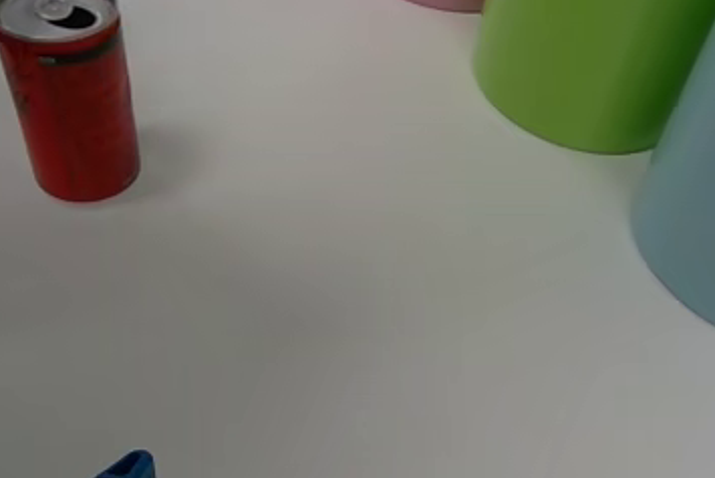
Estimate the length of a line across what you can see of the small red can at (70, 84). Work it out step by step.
Actual span ≈ 4.8 cm
Opposite edges: (15, 97), (128, 72)
Apparent span = √((128 − 15)² + (97 − 72)²) = 116 px
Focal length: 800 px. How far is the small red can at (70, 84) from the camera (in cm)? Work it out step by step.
Distance from the camera = focal length × actual span ÷ apparent span = 800 × 4.8 ÷ 116 = 33.1 cm
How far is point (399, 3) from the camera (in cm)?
56.3
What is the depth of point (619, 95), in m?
0.455
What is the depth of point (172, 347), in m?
0.345
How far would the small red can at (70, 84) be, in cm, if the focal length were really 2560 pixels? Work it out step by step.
Distance from the camera = focal length × actual span ÷ apparent span = 2560 × 4.8 ÷ 116 = 105.9 cm
